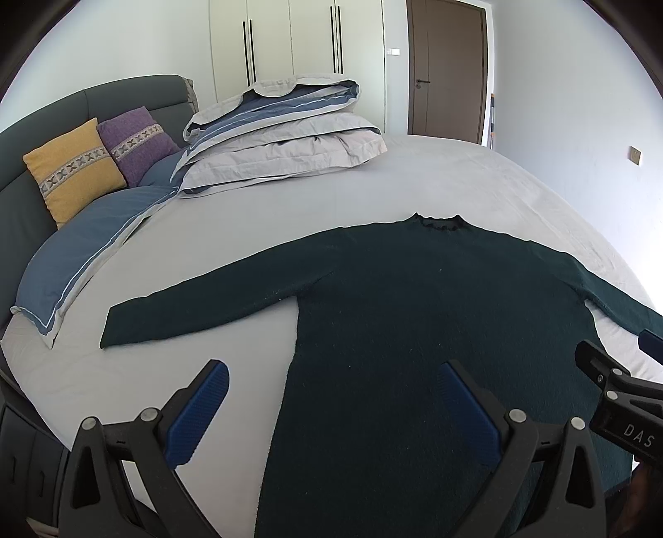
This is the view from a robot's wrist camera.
- What is the distance between the camera and the spot at pixel (495,133)?
- About 186.1 cm
- What is the distance between the camera and the spot at pixel (390,373)?
- About 25.1 cm
- What is the distance between the camera and the spot at pixel (125,186)?
- About 76.2 cm
